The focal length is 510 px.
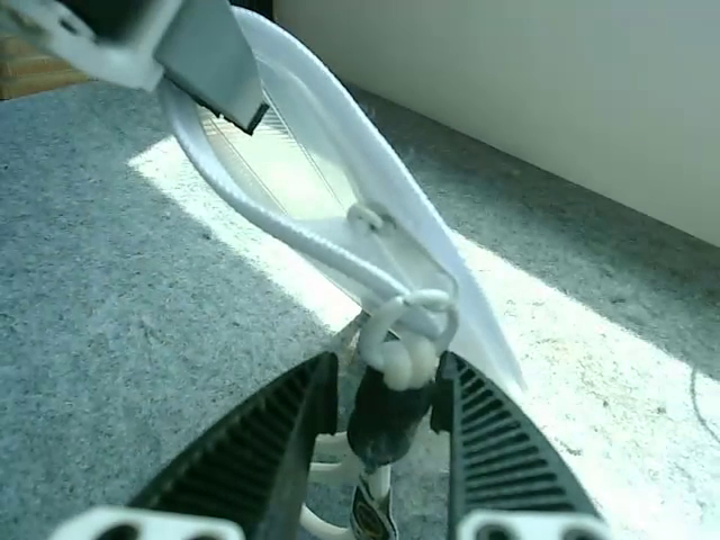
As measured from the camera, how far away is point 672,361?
1.038ft

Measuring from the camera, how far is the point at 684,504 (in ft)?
0.798

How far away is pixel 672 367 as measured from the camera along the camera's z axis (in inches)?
12.32

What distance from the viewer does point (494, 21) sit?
48.5 centimetres

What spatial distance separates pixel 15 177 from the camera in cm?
42.4

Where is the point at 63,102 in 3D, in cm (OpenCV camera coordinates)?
(-33.2, -18.0, 54.6)

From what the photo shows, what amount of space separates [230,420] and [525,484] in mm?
55

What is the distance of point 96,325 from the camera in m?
0.303

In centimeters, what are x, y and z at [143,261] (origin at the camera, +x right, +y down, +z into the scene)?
(-15.8, -0.6, 35.2)

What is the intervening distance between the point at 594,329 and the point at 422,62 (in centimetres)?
36.7

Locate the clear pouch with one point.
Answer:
[305, 168]

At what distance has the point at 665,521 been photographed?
0.236 m

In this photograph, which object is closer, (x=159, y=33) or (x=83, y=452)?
(x=159, y=33)

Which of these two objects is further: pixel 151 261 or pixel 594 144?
pixel 594 144

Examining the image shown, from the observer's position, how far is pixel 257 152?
0.176m

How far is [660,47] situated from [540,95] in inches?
4.30

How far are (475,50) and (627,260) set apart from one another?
261mm

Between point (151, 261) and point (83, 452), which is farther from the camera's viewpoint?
point (151, 261)
